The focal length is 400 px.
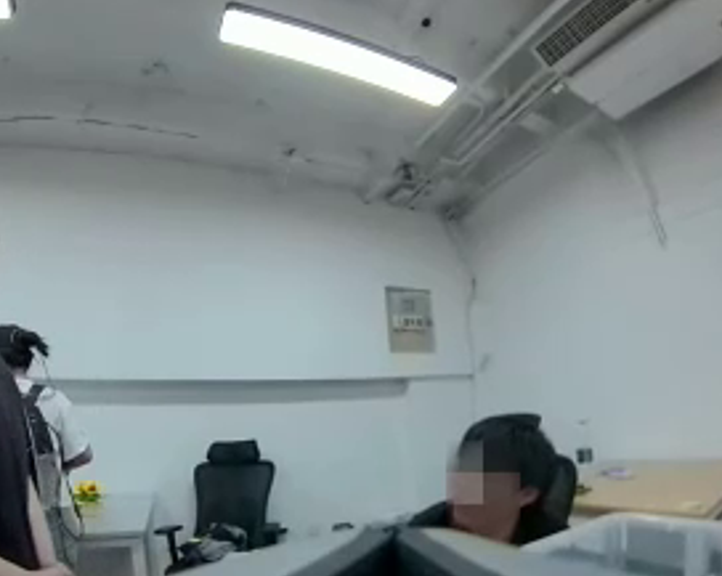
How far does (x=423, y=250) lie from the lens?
3524mm

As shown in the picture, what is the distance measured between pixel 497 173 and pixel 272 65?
2.001 metres

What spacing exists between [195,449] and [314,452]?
2.695ft

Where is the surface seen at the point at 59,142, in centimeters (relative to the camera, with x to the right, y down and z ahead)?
(-214.9, -108.2, 246.2)

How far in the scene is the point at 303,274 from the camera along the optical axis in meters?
2.986

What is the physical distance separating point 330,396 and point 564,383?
5.543 ft

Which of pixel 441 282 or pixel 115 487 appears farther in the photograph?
pixel 441 282

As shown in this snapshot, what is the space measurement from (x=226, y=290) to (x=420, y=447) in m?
1.911

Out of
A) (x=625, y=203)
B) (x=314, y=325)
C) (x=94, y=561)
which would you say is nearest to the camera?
(x=94, y=561)

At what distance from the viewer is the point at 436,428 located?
10.203ft

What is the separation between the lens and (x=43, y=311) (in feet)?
7.189

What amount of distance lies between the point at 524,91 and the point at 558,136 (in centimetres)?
58.1

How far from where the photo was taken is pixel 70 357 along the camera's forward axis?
2.194m

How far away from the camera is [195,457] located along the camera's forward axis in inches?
92.66

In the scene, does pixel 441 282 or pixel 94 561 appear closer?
pixel 94 561

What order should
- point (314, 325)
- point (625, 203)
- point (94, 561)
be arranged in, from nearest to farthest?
point (94, 561)
point (625, 203)
point (314, 325)

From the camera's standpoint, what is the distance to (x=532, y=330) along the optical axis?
288.4 centimetres

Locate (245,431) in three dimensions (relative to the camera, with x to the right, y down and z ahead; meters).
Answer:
(-0.786, 0.955, 2.536)

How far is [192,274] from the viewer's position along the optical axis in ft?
8.702

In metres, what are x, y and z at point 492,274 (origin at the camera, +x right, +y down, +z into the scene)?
(1.129, -0.125, 3.339)

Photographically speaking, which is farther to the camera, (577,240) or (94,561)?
(577,240)

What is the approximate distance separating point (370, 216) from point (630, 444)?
2.592 meters

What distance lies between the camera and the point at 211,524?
2016mm
